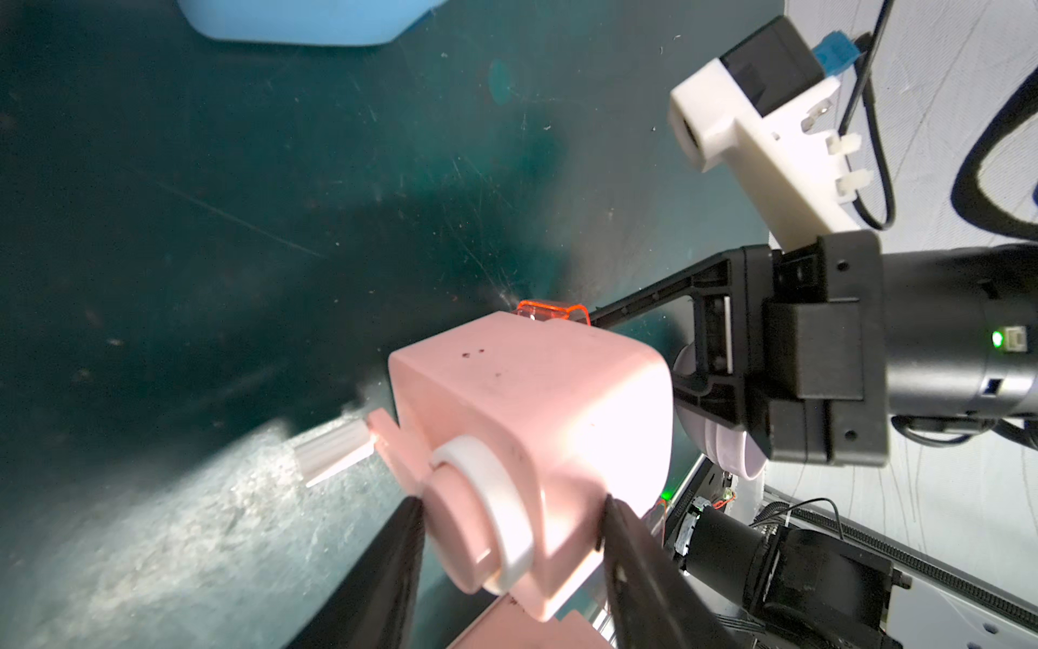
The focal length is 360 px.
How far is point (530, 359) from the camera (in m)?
0.106
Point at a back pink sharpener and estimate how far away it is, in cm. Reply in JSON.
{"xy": [535, 409], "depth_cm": 8.5}
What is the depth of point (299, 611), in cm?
12.3
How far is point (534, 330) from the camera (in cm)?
12.3
